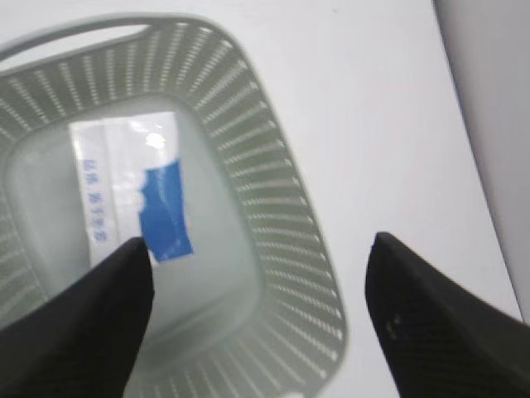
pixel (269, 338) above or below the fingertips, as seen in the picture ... below
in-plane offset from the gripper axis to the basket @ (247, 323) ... left by 9 millimetres / down by 131 millimetres
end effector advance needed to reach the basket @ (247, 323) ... 117 millimetres
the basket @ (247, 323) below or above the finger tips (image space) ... below
